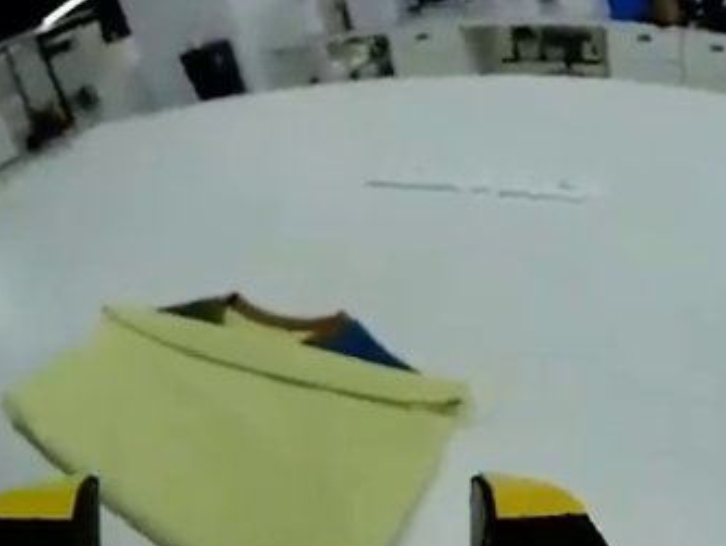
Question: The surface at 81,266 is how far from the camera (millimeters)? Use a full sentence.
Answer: From where the picture was taken, the surface at 81,266 is about 576mm away.

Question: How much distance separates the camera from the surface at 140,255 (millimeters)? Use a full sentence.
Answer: Along the camera's viewing axis, the surface at 140,255 is 565mm out.

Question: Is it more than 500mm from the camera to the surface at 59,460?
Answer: no

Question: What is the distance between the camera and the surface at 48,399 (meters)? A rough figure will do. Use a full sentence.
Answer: The distance between the lens and the surface at 48,399 is 0.35m.

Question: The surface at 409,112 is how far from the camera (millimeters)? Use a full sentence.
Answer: The distance between the lens and the surface at 409,112 is 857mm.

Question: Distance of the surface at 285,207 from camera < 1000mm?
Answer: yes

